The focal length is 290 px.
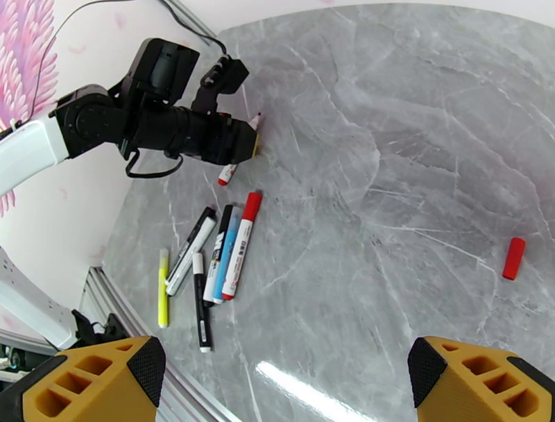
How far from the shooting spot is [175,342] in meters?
0.401

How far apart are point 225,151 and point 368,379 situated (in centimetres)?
30.9

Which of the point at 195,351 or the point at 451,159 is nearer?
the point at 451,159

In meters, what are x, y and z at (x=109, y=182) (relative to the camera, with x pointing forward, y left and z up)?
(0.642, 0.445, 0.078)

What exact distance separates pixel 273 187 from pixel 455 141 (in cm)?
24.1

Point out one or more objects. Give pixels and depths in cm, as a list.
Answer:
- yellow highlighter (164, 289): 43.3 cm
- red pen cap (513, 257): 20.2 cm

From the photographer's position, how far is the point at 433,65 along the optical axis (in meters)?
0.321

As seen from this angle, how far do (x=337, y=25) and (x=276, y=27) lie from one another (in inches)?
6.47

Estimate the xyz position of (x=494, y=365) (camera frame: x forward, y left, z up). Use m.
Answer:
(0.059, -0.062, -0.045)

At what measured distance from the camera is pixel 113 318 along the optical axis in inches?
19.55

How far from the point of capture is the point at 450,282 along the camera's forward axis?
242mm

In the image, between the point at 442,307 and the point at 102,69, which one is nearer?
the point at 442,307

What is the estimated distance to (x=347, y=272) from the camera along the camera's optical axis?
304 millimetres

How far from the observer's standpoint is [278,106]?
44.7cm

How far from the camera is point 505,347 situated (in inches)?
7.39

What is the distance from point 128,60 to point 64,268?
0.562m

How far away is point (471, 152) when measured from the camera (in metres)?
0.267

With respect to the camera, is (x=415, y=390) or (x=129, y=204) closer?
(x=415, y=390)
